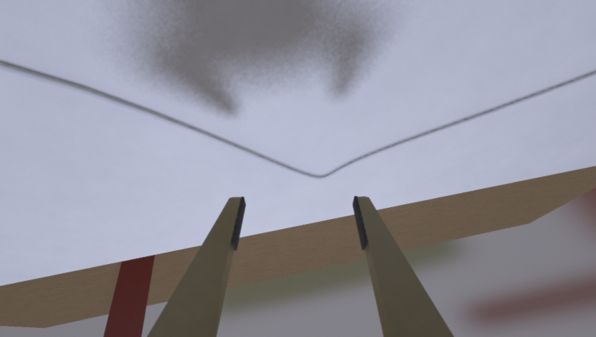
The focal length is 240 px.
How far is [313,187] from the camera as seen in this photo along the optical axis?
0.859 ft

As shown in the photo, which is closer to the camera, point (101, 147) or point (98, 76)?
point (98, 76)

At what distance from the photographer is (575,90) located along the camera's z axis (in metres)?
0.213

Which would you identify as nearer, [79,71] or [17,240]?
[79,71]

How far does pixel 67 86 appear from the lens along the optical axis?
0.411 ft

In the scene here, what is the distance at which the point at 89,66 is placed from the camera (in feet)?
0.402

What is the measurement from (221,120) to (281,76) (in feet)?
0.172

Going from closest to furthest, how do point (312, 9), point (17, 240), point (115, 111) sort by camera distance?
point (312, 9), point (115, 111), point (17, 240)

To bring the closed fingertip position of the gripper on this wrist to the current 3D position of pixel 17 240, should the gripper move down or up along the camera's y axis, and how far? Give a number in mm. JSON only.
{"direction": "down", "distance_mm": 53}

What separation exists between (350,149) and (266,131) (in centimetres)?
8.2

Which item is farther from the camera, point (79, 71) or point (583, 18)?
point (583, 18)

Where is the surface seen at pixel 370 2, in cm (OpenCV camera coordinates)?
(3.8, -8.6, 12.4)

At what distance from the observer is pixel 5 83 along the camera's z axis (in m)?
0.122

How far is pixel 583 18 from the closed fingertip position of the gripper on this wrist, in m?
0.220

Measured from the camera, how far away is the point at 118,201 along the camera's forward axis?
21.6 centimetres

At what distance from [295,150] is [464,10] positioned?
14.2 cm

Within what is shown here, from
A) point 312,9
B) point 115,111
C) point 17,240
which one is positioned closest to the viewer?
point 312,9

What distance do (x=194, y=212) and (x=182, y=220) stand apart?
23 mm

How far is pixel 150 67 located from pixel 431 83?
0.606ft

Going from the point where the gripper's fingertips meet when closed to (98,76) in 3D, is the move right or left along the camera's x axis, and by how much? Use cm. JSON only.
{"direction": "left", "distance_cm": 10.8}

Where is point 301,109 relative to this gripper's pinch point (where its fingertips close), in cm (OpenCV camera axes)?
(0.2, -6.1, 3.3)

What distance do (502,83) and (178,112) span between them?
0.799 feet

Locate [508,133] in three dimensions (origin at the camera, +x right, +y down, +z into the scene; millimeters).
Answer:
(221, -36, 249)

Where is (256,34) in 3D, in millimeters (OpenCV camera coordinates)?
(-22, -71, 125)

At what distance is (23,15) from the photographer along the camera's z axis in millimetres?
102

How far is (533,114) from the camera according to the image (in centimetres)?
22.9

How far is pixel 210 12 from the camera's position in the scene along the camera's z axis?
0.373ft
